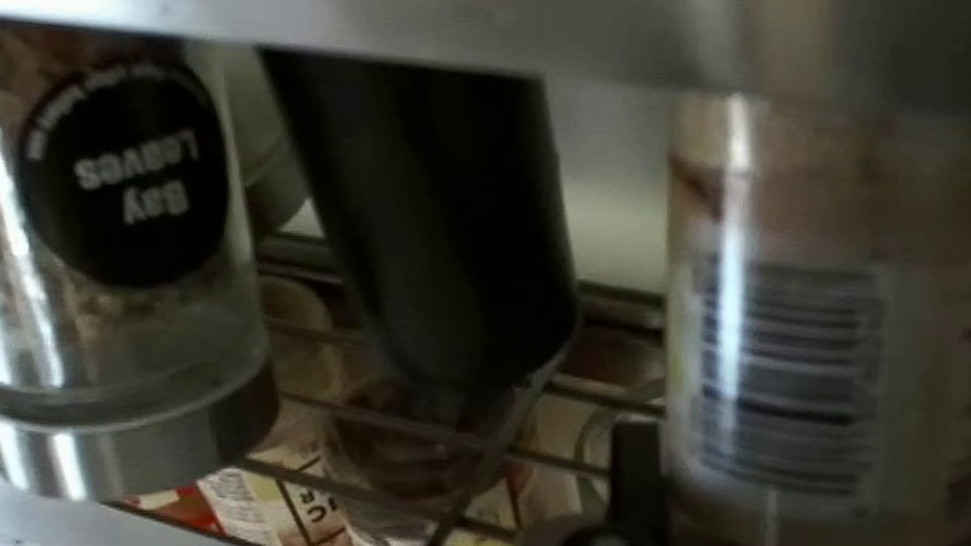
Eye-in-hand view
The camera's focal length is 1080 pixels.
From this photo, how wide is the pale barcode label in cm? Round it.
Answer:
2 centimeters
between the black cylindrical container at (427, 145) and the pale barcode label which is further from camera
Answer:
the black cylindrical container
